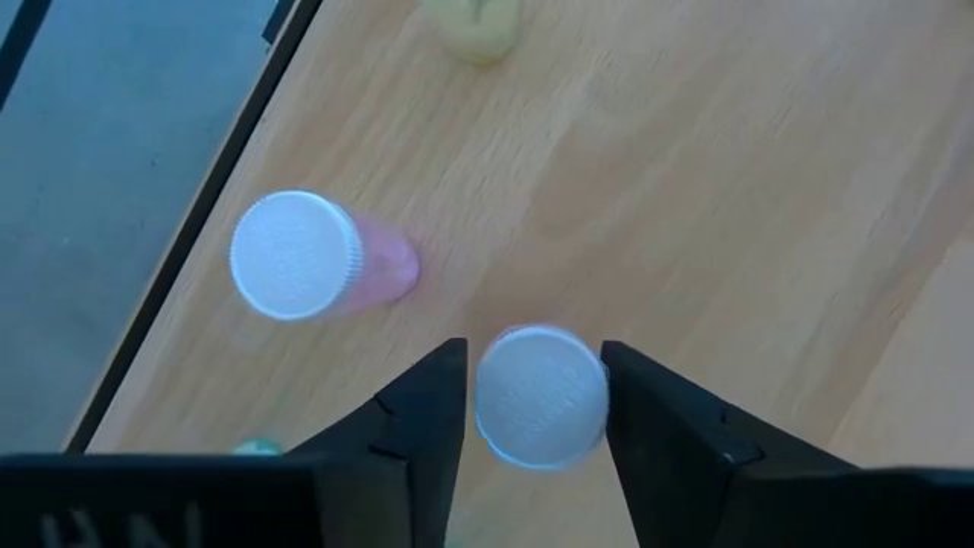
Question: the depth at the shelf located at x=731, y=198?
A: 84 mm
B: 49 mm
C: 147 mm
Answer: C

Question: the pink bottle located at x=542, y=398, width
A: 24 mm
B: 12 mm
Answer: A

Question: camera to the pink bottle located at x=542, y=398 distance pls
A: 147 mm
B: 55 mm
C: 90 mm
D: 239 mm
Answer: C

